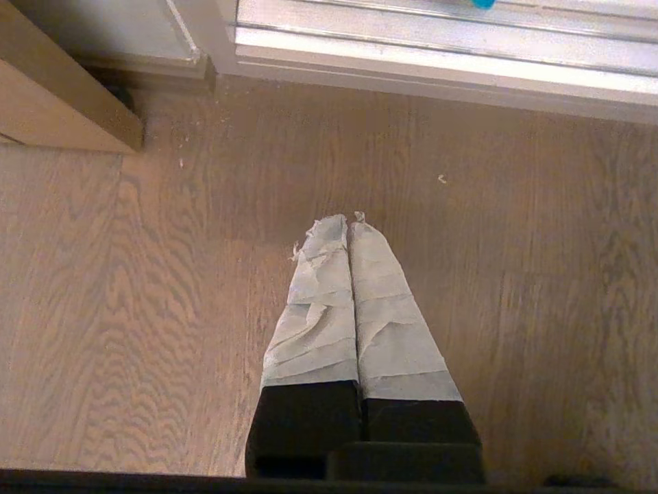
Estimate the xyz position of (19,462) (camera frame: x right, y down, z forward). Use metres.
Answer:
(-0.393, 0.273, 0.532)

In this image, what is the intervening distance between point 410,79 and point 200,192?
1.003ft

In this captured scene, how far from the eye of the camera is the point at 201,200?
572 mm

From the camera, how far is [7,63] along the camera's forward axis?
328 mm

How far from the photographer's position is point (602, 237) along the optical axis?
60.6cm

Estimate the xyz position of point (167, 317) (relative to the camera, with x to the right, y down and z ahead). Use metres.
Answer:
(-0.207, 0.090, 0.556)

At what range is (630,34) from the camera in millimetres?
555

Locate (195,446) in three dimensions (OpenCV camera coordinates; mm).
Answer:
(-170, 252, 548)

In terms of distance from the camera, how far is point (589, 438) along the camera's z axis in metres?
0.588

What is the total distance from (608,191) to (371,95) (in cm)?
34.0

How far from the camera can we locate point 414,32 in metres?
0.542

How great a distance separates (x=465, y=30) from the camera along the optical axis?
54.4 centimetres

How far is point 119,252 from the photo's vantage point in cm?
55.8

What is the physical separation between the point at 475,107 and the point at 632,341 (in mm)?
369

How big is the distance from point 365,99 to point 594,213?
1.111 ft

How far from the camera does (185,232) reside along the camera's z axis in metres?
0.567

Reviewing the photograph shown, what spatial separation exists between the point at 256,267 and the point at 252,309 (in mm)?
53

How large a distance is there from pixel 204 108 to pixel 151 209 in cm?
15.2
